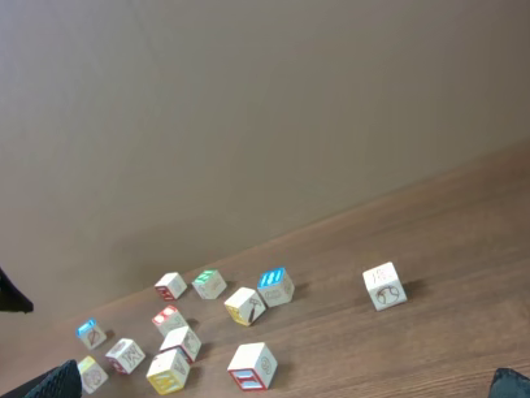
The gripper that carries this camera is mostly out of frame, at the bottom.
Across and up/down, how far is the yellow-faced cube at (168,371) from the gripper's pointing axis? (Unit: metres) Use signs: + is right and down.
(-0.119, 0.231)

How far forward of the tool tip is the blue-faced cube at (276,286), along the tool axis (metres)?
0.334

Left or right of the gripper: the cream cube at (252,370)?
left

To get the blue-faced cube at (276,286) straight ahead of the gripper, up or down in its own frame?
down

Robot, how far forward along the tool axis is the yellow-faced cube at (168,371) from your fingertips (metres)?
0.255

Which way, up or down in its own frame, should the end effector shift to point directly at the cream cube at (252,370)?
down

